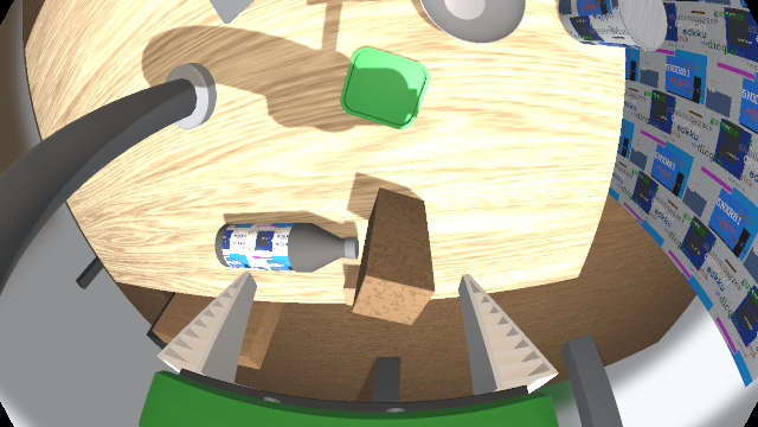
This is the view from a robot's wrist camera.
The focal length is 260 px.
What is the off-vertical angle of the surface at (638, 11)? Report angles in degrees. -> 90 degrees
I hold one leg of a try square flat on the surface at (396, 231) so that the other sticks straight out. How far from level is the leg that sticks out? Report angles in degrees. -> 0 degrees
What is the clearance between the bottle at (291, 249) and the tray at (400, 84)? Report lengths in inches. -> 5.7 inches
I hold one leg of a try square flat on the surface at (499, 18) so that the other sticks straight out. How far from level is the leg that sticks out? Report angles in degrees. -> 39 degrees
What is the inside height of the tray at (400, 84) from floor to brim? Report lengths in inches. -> 0.3 inches
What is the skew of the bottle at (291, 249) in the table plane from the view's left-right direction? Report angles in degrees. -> 4 degrees
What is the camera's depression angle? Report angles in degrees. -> 57 degrees
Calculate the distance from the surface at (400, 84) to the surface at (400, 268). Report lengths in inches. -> 7.3 inches
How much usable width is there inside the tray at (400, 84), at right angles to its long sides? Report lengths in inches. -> 2.7 inches
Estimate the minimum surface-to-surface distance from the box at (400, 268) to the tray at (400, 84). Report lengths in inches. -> 3.2 inches
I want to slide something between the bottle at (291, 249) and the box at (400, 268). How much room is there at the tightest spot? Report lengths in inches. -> 0.6 inches
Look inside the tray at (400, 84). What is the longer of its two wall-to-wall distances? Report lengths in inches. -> 3.0 inches
